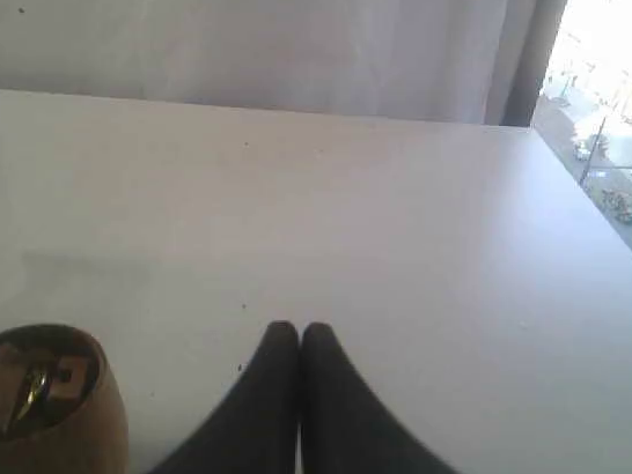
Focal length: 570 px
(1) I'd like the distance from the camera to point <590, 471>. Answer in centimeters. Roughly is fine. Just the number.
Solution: 31
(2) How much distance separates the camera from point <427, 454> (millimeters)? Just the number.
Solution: 73
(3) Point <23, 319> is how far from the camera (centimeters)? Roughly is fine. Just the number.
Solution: 38
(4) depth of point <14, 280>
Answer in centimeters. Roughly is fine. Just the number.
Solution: 42
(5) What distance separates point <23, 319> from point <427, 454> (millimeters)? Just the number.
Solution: 376
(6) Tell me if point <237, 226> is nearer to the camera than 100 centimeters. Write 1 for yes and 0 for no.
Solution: 1
